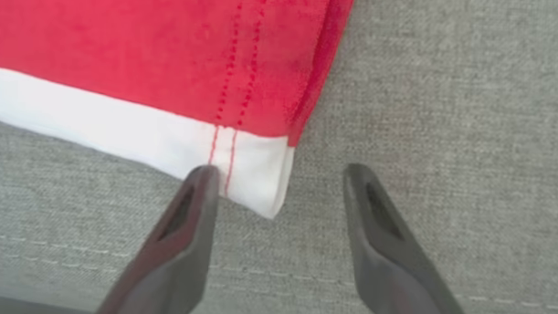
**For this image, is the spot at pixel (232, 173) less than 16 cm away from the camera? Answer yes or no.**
Yes

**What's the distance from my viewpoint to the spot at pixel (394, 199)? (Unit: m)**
Roughly 0.102 m.

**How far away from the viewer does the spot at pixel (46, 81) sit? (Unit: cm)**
I'd estimate 11.3 cm.

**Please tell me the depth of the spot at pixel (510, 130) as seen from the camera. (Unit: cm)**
Depth: 9.4 cm.

